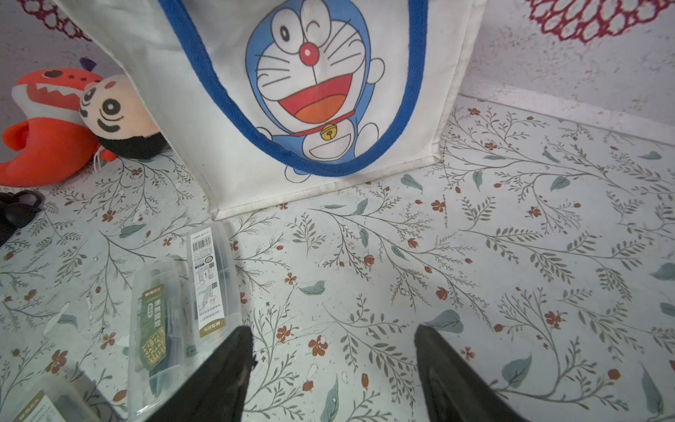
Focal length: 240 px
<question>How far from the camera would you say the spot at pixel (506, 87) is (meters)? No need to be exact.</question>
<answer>I'd say 0.41 m.</answer>
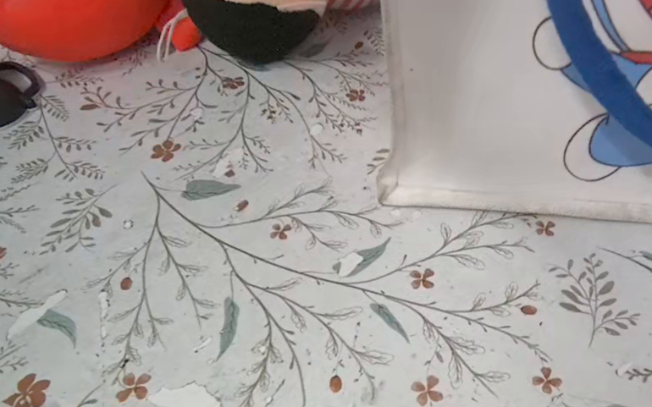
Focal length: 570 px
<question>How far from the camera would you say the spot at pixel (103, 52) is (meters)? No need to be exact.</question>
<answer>I'd say 0.49 m.</answer>
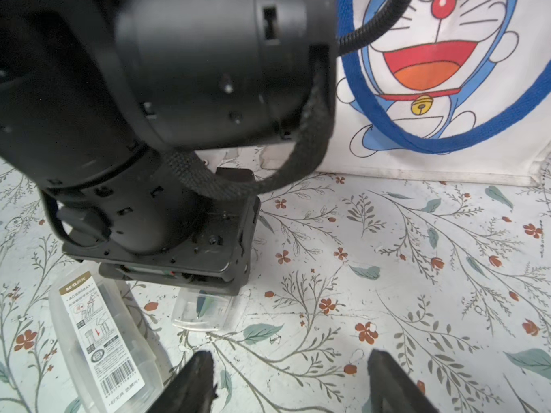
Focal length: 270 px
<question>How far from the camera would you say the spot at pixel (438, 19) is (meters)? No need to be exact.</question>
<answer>I'd say 0.21 m.</answer>
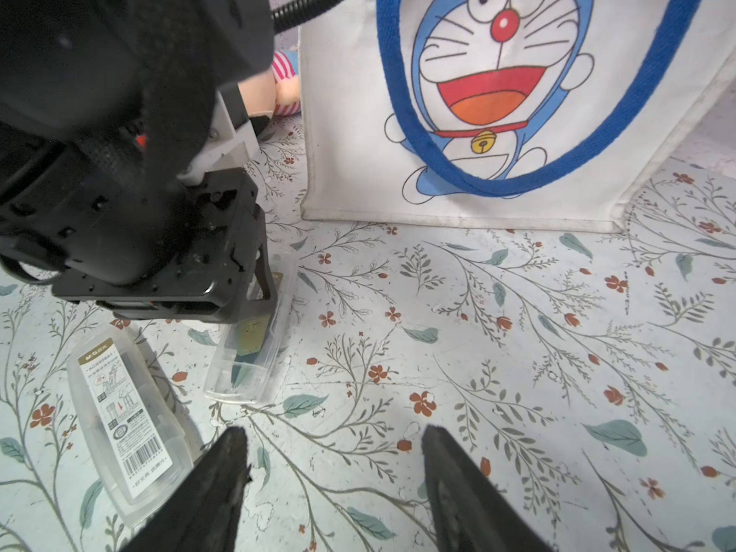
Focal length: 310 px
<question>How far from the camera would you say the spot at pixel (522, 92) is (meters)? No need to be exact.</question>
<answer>I'd say 0.25 m.</answer>
